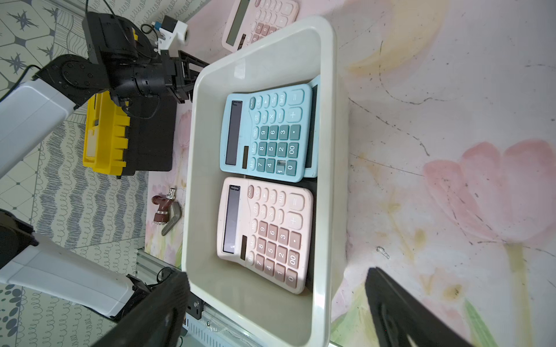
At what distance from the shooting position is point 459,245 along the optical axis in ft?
0.71

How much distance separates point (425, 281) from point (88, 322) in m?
0.90

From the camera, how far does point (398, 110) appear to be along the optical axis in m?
0.26

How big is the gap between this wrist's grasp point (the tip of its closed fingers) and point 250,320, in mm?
144

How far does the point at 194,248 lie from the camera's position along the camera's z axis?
282 millimetres

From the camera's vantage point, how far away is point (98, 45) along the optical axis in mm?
339

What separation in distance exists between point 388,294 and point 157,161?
0.63 m

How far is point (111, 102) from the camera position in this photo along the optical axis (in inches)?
18.76

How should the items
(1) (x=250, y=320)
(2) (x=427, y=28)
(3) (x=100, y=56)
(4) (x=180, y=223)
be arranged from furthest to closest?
1. (4) (x=180, y=223)
2. (3) (x=100, y=56)
3. (2) (x=427, y=28)
4. (1) (x=250, y=320)

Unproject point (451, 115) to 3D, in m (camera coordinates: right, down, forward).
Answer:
(0.208, -0.060, 0.230)

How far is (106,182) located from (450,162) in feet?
2.87

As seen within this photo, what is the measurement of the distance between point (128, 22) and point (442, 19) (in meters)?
0.50

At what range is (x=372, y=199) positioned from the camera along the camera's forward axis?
10.72 inches

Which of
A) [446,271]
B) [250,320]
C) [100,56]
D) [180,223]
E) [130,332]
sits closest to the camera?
[130,332]

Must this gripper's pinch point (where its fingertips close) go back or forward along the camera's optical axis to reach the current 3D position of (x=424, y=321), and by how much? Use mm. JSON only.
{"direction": "back", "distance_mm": 33}

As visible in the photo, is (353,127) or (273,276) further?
(353,127)

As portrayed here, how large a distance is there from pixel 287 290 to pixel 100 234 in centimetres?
70.3

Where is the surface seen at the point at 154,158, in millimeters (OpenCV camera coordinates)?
(-348, -30, 561)

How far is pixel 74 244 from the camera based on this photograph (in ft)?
1.91

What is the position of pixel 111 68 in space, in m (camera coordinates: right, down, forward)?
(-0.307, -0.176, 0.362)

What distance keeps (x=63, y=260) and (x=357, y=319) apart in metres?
0.48

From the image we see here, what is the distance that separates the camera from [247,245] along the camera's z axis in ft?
0.93

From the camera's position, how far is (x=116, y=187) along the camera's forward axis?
66.8cm

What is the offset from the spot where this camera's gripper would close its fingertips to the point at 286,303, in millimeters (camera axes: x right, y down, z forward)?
(12, 93, 127)

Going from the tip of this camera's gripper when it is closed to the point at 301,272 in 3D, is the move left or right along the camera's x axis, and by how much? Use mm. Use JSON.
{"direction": "right", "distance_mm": 30}

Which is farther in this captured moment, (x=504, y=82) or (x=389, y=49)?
(x=389, y=49)
